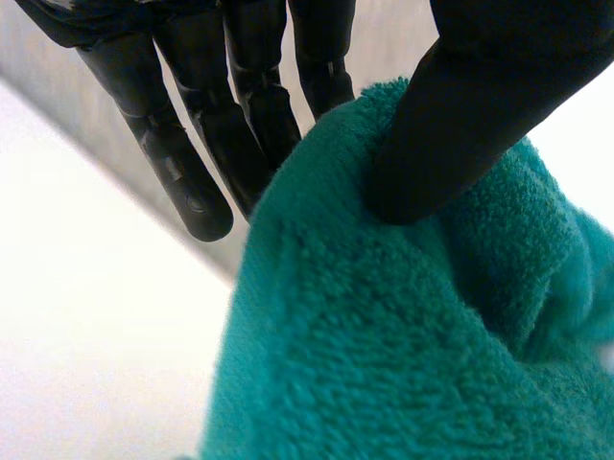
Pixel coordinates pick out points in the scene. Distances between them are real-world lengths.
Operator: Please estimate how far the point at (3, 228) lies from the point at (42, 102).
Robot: about 194 mm
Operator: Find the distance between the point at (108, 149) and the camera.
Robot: about 550 mm
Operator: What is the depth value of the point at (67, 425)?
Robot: about 465 mm
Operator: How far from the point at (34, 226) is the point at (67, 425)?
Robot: about 265 mm
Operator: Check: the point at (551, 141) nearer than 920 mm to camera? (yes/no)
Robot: yes
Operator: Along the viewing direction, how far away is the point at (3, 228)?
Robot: about 499 mm
